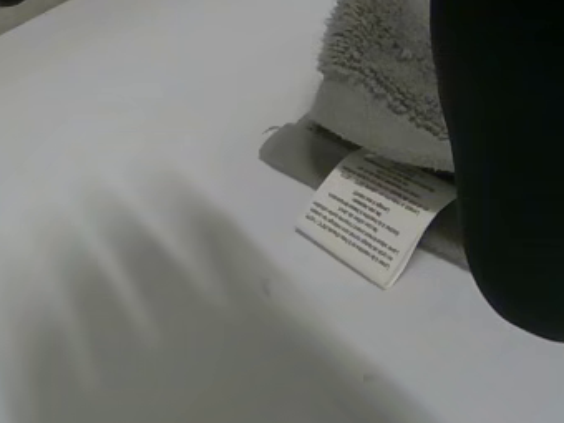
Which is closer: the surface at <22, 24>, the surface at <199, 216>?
surface at <199, 216>
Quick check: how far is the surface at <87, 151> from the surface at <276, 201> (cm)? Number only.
14.7
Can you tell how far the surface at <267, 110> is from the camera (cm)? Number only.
39.5
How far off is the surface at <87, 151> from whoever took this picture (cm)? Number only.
40.8
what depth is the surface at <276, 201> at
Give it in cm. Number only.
33.4
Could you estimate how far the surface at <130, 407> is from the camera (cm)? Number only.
26.4
